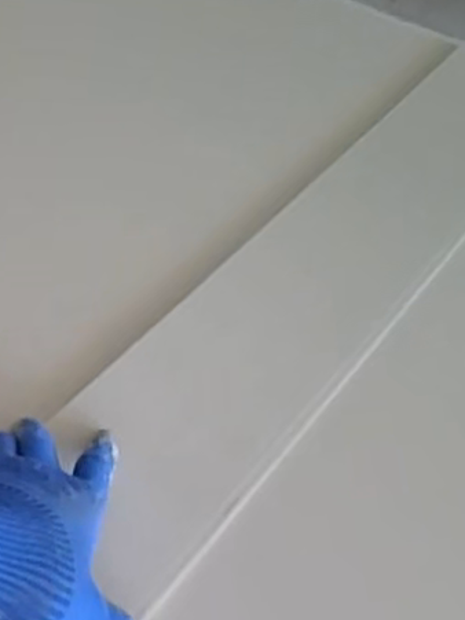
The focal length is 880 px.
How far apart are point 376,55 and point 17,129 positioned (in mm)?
547

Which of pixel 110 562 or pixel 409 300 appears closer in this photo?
pixel 110 562

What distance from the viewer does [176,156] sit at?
1.108m

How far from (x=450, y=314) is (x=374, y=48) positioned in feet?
1.161

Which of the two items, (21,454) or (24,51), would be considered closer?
(21,454)

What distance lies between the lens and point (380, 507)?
637 mm

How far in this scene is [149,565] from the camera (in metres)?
0.548

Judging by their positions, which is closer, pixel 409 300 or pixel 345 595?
pixel 345 595

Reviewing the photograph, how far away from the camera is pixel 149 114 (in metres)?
1.131

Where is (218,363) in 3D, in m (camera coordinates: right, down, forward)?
(-0.011, 0.037, 0.639)

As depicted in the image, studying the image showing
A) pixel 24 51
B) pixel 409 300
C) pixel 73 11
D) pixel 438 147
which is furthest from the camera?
pixel 24 51

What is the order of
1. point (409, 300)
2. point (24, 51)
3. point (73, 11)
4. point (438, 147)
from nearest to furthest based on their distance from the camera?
point (409, 300) → point (438, 147) → point (73, 11) → point (24, 51)

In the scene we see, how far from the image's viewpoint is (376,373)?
66.8 centimetres

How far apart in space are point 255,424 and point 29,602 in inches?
8.84

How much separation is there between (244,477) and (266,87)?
2.027ft

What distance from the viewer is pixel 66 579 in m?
0.452

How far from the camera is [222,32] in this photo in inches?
43.07

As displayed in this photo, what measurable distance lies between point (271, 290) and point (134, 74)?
557 millimetres

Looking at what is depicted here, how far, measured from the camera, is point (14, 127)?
1246 millimetres

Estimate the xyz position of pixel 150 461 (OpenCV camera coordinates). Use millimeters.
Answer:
(-53, 96, 587)

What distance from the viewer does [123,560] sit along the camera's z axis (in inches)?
21.57

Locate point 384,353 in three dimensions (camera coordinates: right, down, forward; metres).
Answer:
(0.113, 0.031, 0.676)

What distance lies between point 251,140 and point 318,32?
168 mm
